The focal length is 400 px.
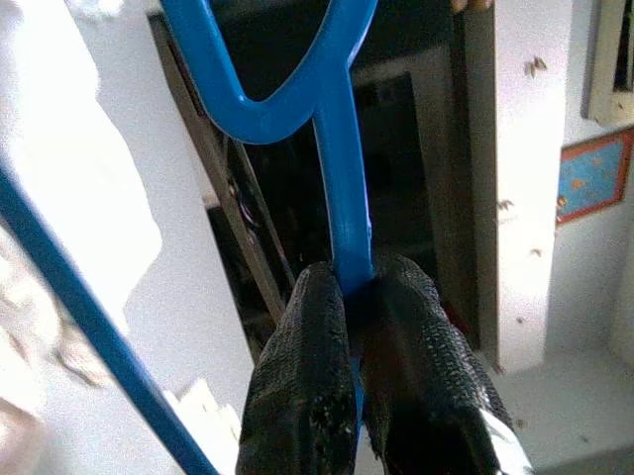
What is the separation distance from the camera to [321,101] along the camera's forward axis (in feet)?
0.238

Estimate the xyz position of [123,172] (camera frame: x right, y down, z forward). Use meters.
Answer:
(-0.156, -0.050, 0.322)

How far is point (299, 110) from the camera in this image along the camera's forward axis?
2.90 inches

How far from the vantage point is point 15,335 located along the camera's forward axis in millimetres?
154

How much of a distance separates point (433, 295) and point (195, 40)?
0.214ft

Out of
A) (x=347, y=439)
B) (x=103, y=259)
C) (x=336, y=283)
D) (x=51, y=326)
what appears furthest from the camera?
(x=103, y=259)

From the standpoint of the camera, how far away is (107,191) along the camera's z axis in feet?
0.945

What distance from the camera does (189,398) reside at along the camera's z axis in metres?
0.393

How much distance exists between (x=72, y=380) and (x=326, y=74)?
0.217 metres

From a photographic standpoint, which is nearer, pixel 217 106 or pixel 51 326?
pixel 217 106

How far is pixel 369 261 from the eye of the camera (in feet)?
0.275

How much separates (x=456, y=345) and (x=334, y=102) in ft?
0.155

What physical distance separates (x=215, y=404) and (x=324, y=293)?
0.424 m

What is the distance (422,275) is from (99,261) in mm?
253

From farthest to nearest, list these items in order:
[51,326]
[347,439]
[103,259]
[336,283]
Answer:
[103,259] > [51,326] > [336,283] > [347,439]

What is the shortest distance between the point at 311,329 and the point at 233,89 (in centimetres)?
4.5

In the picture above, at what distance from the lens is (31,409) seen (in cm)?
15.9

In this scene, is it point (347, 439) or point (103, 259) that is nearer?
point (347, 439)

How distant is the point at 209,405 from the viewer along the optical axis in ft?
1.401

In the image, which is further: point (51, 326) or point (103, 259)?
point (103, 259)

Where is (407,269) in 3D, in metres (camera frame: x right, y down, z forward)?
(0.020, 0.008, 0.087)

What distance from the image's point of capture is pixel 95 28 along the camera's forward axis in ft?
1.443

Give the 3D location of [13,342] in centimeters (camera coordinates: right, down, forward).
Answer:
(-11.6, 4.2, 15.3)
